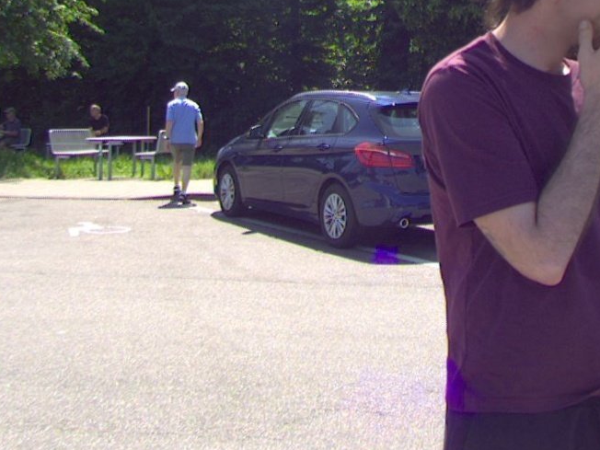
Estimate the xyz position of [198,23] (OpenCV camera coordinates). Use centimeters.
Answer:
(-298, -573, 2670)

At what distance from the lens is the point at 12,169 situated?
1691cm

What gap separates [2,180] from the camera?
16.1 meters

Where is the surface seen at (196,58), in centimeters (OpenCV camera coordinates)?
(-307, -485, 2742)

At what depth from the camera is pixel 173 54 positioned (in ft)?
89.1

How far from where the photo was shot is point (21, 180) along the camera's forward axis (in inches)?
637

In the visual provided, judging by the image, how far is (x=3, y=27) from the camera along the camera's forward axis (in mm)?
18172

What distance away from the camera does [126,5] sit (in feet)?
87.6

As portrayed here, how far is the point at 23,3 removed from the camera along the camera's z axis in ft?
59.0

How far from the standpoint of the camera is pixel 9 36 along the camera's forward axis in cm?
1792

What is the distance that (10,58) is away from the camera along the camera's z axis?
17513mm
